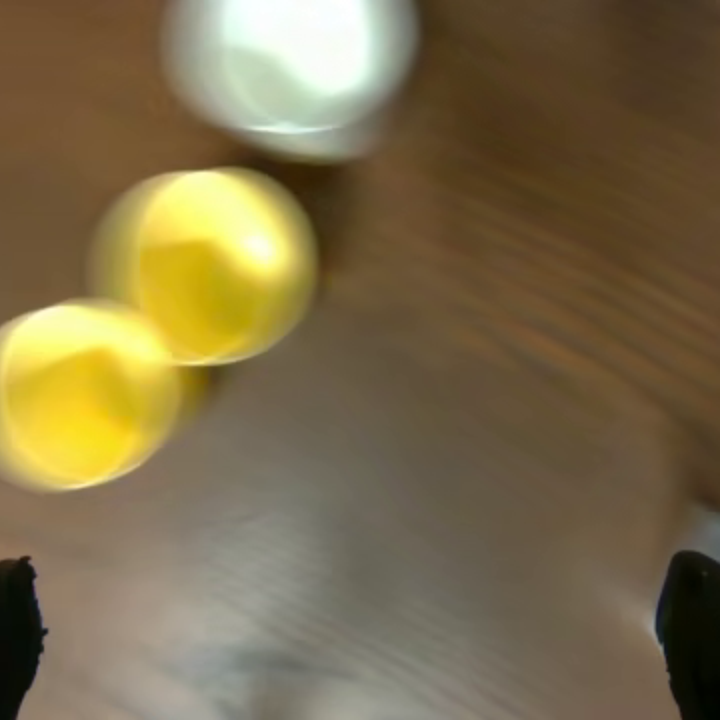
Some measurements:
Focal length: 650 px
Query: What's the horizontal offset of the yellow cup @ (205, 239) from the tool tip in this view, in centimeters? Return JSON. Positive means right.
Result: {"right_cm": -5.9}
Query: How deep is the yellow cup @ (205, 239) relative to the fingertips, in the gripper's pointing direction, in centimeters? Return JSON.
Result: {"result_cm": 21.6}
